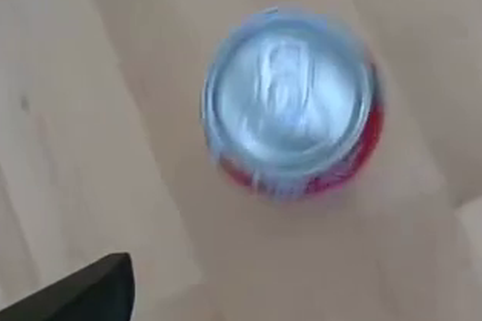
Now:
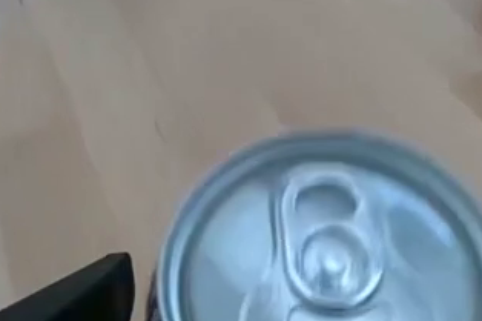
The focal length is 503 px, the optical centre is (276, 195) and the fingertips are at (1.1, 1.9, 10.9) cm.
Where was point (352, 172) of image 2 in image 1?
[302, 38]
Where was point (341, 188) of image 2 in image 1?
[296, 46]
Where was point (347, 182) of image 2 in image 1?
[299, 43]
